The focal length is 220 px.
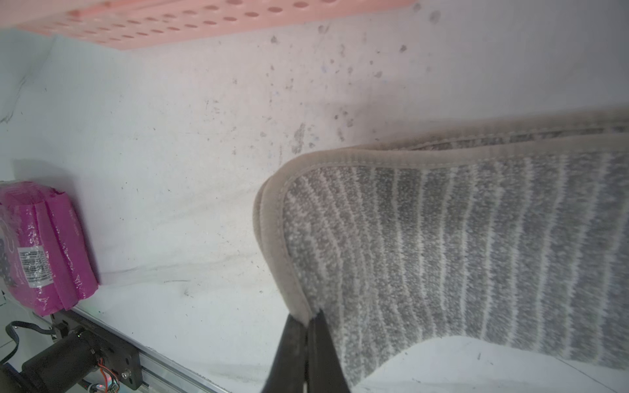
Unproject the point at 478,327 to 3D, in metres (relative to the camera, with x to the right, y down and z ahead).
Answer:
(0.105, 0.075, 0.135)

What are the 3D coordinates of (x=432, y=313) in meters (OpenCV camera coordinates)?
(0.078, 0.069, 0.138)

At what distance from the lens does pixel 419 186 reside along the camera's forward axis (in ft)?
0.402

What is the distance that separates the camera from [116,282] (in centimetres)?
28.3

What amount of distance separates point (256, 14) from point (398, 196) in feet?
0.413

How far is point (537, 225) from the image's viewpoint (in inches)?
4.49

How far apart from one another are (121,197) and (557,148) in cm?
35.2

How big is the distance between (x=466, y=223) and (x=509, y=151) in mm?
40

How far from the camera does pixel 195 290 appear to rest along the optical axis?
0.231 metres

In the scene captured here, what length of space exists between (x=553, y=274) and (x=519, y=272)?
15 millimetres

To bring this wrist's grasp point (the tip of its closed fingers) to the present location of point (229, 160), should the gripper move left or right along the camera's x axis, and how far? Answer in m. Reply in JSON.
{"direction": "left", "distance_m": 0.065}

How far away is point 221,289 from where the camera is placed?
21.7 cm

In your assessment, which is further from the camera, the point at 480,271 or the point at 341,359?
the point at 480,271

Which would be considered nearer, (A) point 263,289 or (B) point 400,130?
(B) point 400,130

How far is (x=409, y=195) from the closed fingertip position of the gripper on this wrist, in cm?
8.1

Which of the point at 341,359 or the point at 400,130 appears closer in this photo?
the point at 341,359

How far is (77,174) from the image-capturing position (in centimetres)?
26.0

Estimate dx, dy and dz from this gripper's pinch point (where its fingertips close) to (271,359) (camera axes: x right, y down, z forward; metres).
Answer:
(-0.036, 0.098, 0.120)

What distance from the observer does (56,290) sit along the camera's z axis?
26.5 cm

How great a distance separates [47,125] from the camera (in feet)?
0.851

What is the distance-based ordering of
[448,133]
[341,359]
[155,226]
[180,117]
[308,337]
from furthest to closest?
[155,226]
[180,117]
[448,133]
[341,359]
[308,337]

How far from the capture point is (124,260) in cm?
26.6

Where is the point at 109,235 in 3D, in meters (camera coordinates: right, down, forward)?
(-0.240, 0.044, 0.265)

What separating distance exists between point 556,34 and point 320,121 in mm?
118

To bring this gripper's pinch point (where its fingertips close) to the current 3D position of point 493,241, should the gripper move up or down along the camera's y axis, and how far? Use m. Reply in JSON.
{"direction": "up", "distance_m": 0.027}

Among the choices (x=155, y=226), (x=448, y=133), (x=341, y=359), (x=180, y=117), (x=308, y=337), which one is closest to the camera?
(x=308, y=337)

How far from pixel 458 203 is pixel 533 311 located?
0.230 ft
